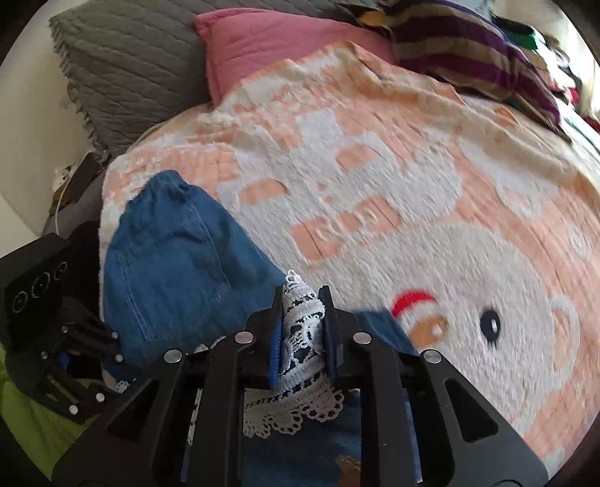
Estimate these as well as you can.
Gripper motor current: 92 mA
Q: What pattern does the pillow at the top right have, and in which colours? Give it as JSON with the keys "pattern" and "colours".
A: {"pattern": "stripes", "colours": ["purple", "grey-beige"]}
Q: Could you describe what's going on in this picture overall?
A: A black gripper is pinching a piece of white lace attached to blue, denim-like fabric. The fabric rests on a fuzzy peach and white blanket with a cartoon animal face, and several pillows lie at the far end.
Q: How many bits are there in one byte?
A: Eight bits
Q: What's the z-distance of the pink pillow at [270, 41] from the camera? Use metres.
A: I'd say 0.372 meters.
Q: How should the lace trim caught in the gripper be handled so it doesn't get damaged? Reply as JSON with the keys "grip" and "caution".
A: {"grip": "light, holding a gathered fold of the fabric", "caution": "move slowly and avoid snagging or tearing the open lace"}
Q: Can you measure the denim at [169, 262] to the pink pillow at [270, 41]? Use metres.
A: Around 0.501 meters, point to point.
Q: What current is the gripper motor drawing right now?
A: The gripper motor is drawing 92 mA.
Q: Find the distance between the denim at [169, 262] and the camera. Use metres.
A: Maybe 0.191 meters.
